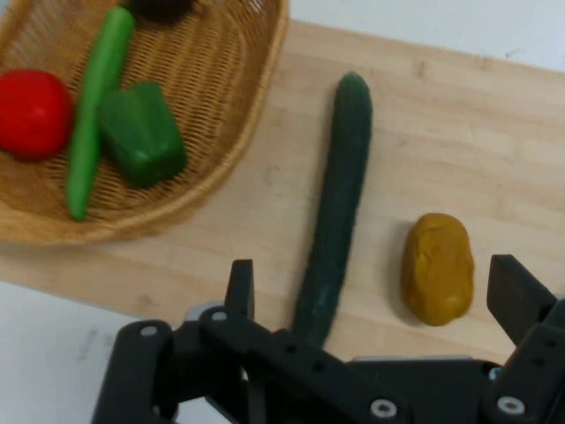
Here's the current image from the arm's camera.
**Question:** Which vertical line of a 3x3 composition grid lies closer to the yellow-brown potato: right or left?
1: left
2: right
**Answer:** 2

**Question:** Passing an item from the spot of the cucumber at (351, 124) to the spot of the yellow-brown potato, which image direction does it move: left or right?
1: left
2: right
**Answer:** 2

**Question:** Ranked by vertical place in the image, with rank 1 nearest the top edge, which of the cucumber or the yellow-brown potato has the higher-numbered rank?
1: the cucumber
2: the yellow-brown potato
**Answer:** 2

